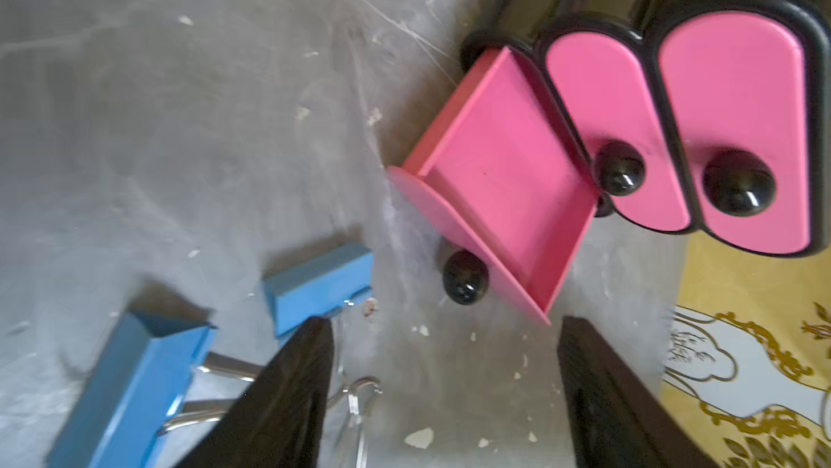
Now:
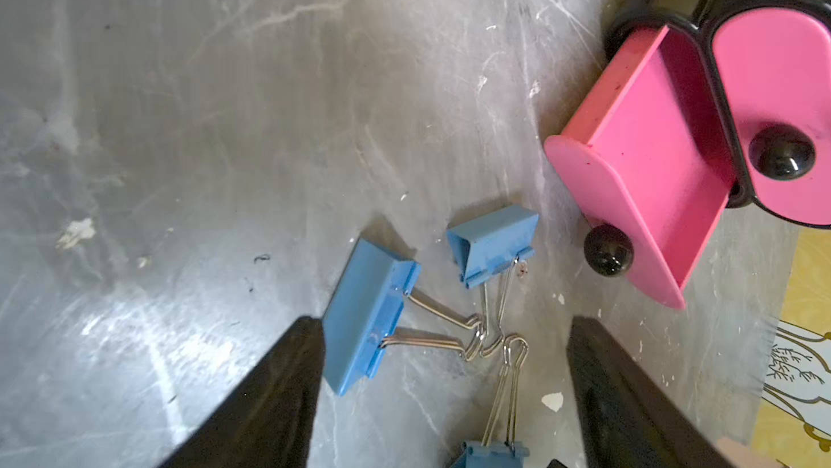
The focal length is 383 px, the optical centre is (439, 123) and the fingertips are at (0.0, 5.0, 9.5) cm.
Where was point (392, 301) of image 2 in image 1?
[171, 378]
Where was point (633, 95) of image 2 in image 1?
[479, 117]
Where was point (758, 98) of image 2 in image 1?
[594, 117]
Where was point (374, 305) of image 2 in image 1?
[124, 394]
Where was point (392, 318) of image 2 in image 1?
[180, 395]
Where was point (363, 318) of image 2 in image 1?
[109, 411]
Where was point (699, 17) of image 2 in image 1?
[535, 38]
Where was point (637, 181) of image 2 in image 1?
[497, 201]
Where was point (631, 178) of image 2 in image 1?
[489, 199]
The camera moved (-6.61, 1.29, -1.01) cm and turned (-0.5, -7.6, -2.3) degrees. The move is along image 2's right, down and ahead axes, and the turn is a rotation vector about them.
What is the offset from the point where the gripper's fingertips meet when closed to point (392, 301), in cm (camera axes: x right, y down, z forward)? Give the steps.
Same point in image 1: (171, 378)
Lens distortion: small
Without the rotation = (171, 378) rotated by (0.5, 7.6, 2.3) degrees = (233, 344)
Disparity in x = 233 - 392 = -159 px
Pixels from centre = 233 - 439 = -206 px
Depth = (focal length × move right - pixels from centre × move ahead) / disparity = (383 × (-6.61) - (-206) × (-1.01)) / (-159) = (-2531.63 - 208.06) / (-159) = -2739.69 / (-159) = 17.2 cm
Right of the camera ≈ -2.1 cm
Down from the camera ≈ 7.5 cm
Offset = (right, down, depth) - fingertips = (-2.1, 7.5, 17.2) - (0.0, 5.0, 9.5) = (-2.1, 2.5, 7.7) cm
If I closed now, would that point be between the fingertips? no
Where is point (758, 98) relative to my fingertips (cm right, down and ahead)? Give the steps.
Same point in image 1: (594, 117)
Lens distortion: small
Without the rotation = (594, 117) rotated by (0.5, 7.6, 2.3) degrees = (657, 121)
Disparity in x = 657 - 758 = -101 px
Pixels from centre = 657 - 439 = 218 px
Depth = (focal length × move right - pixels from centre × move ahead) / disparity = (383 × (-6.61) - 218 × (-1.01)) / (-101) = (-2531.63 - (-220.18)) / (-101) = -2311.45 / (-101) = 22.9 cm
Right of the camera = (x - centre x) × depth / focal length = (758 - 439) × 22.9 / 383 = 19.1 cm
Down from the camera = (y - centre y) × depth / focal length = (98 - 123) × 22.9 / 383 = -1.5 cm
Offset = (right, down, depth) - fingertips = (19.1, -1.5, 22.9) - (0.0, 5.0, 9.5) = (19.1, -6.5, 13.4) cm
If I closed now, would that point be between the fingertips? no
